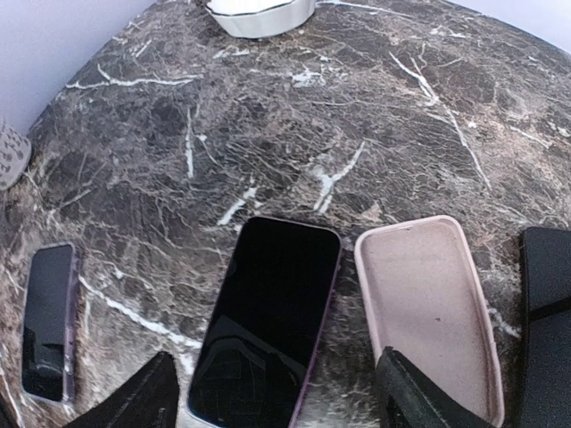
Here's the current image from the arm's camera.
**Question:** What's the lateral misalignment of the phone at x=259, y=349 relative to the jaws?
**Answer:** Probably 1.2 cm to the left.

**Question:** With 17 cm more along my pointing direction, would I still be short of the pink case at x=423, y=296?
**Answer:** no

**Question:** which way to nudge the arm for the pink case at x=423, y=296, left or right
**Answer:** Right, as far as I can tell.

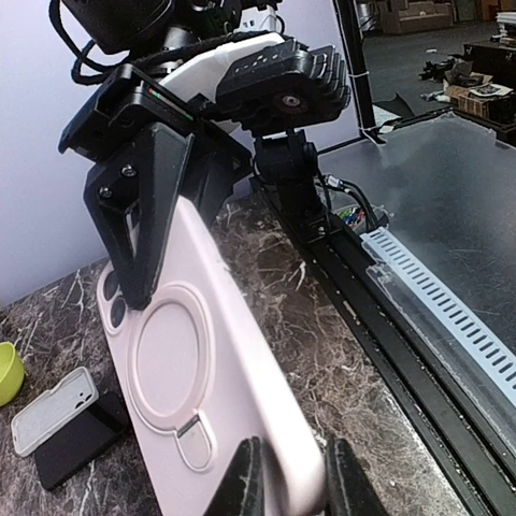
**Question:** What's the lateral misalignment of the white case at x=205, y=387 relative to the jaws?
**Answer:** Probably 2.9 cm to the left.

**Question:** With 11 cm more along my pointing direction, would I still be short of the black phone?
**Answer:** yes

**Question:** which way to nudge the arm for the black phone, left or right
**Answer:** Left, as far as I can tell.

